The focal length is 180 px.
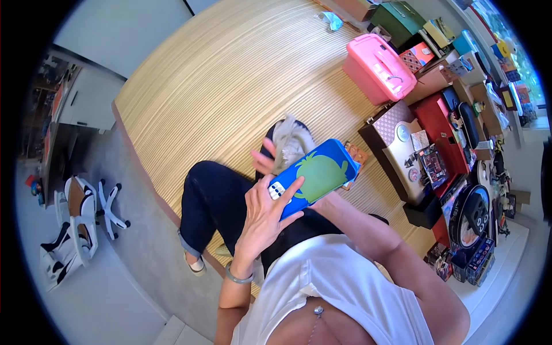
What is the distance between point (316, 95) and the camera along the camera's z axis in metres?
0.572

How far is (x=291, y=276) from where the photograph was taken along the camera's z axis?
11.22 inches

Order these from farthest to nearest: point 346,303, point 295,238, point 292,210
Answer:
1. point 295,238
2. point 292,210
3. point 346,303

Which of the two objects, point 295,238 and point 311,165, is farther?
point 295,238

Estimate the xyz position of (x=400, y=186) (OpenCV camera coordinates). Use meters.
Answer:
(0.434, 0.018, 0.568)

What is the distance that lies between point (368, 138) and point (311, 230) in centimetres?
39.3

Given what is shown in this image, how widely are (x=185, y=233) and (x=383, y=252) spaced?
0.634 m

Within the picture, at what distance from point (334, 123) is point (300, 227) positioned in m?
0.385

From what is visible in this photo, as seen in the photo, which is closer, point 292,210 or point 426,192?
point 292,210

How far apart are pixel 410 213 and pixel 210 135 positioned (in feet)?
2.831

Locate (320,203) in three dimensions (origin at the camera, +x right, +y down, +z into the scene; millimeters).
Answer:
(69, 43, 347)

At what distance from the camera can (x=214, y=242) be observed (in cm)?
64.4

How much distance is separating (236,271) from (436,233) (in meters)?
0.928

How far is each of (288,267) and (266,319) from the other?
0.414 feet

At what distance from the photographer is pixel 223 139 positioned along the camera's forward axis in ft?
1.962

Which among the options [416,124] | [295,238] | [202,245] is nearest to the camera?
[295,238]

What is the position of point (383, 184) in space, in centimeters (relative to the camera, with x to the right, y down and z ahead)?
(38.2, 1.1, 61.8)

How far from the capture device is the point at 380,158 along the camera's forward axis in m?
0.579

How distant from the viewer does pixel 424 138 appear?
1.604 feet

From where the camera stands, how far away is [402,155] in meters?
0.506

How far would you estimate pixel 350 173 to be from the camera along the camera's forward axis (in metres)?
0.273

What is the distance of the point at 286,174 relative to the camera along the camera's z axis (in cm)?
32.7

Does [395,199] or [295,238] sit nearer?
[295,238]
